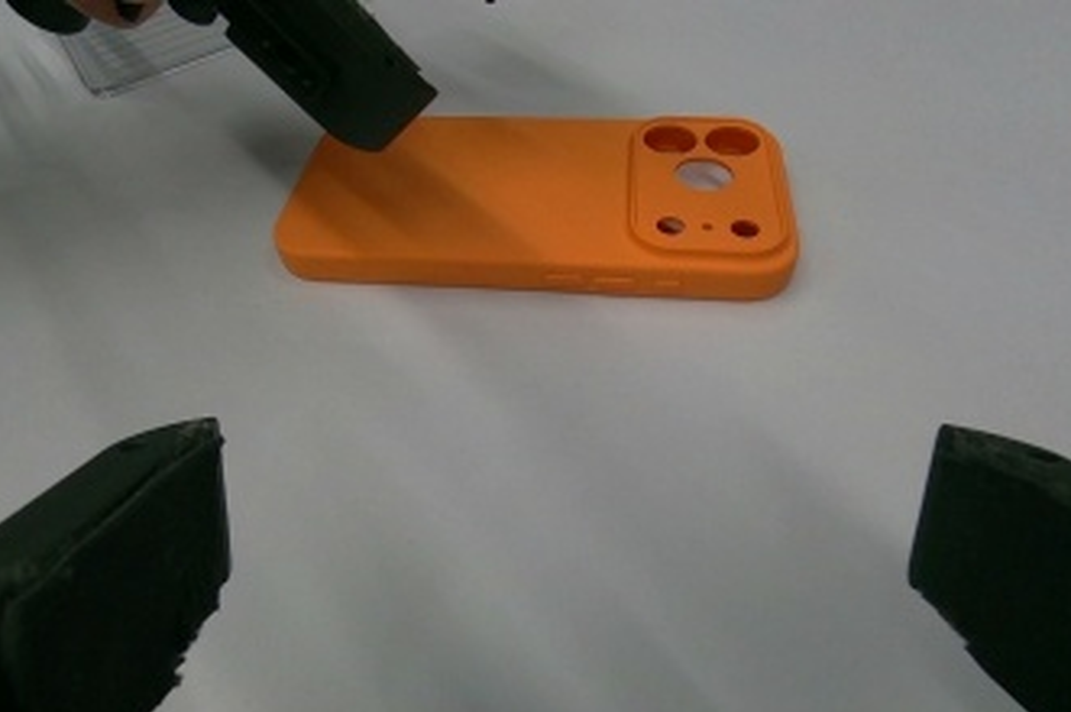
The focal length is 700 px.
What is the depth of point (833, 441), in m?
0.164
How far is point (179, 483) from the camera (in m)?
0.074
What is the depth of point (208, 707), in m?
0.138
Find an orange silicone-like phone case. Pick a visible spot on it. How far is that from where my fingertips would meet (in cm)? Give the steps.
Where the fingertips would meet: pixel (554, 442), depth ~ 11.2 cm
Orange silicone-like phone case: pixel (600, 205), depth ~ 20.6 cm
Forward = object depth - fingertip depth = 20.6 - 11.2 = 9.4 cm
Right of the fingertips ~ 2.1 cm
Down from the fingertips ~ -6.3 cm
Distance = sqrt(forward**2 + right**2 + down**2) = sqrt(9.4**2 + 2.1**2 + (-6.3)**2) = 11.5 cm
